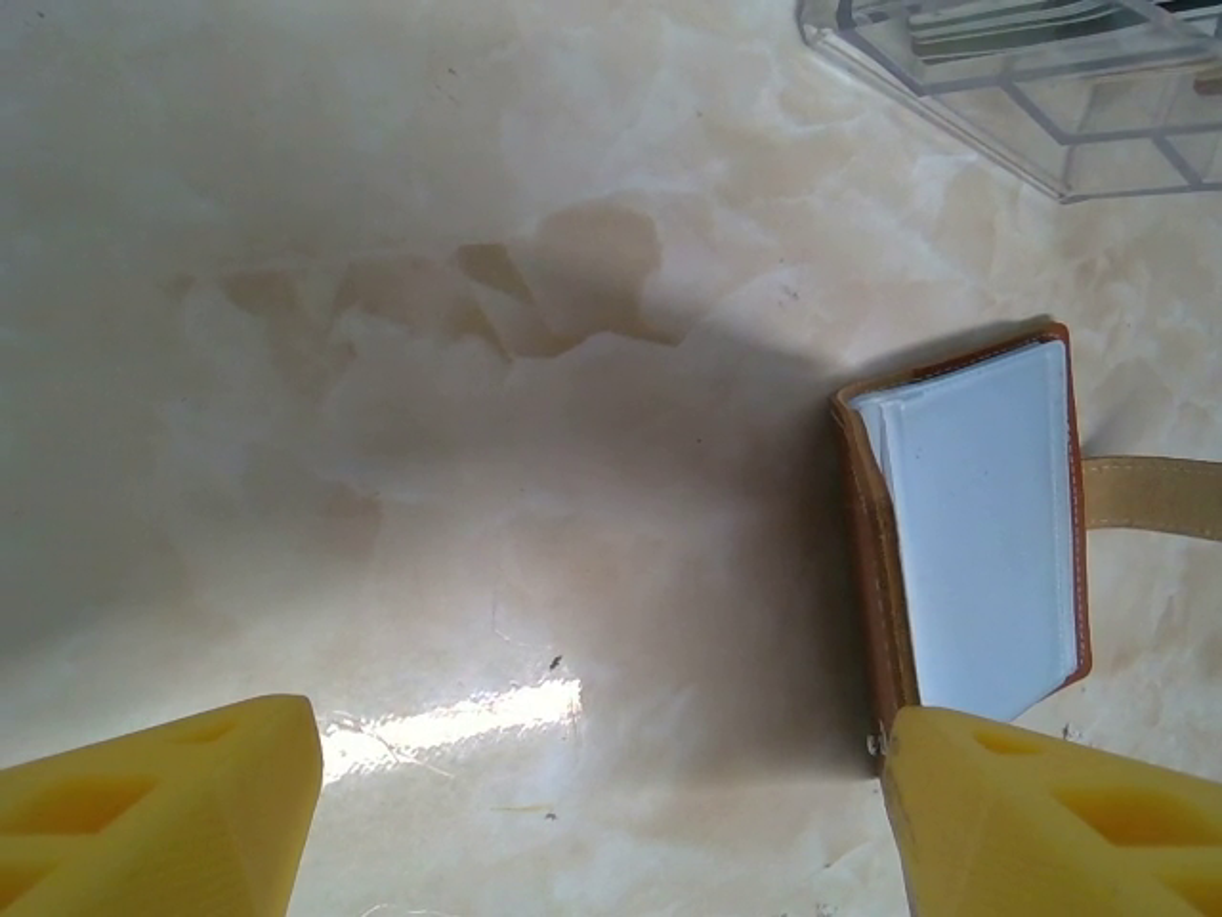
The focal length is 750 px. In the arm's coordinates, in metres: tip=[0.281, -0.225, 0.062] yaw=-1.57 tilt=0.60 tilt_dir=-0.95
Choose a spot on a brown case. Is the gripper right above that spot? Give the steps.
Brown case: pixel (871, 514)
Spot straight below the gripper: (474, 625)
Gap right in the picture ~ 0.087 m
Gap up in the picture ~ 0.015 m
Picture right, in the arm's axes = (cos(yaw), sin(yaw)) = (cos(-1.57), sin(-1.57)) = (0.001, -1.000)
Picture up, in the arm's axes = (-sin(yaw), cos(yaw)) = (1.000, 0.001)
Move = gap right * picture right + gap up * picture up = 0.087 * (0.001, -1.000) + 0.015 * (1.000, 0.001) = (0.015, -0.087) m
Goal = tip + move = (0.281, -0.225) + (0.015, -0.087) = (0.296, -0.312) m
Length of the move = sqrt(0.015**2 + (-0.087)**2) = 0.088 m
Lined up (within 0.02 m)? 0.088 >= 0.02, so no
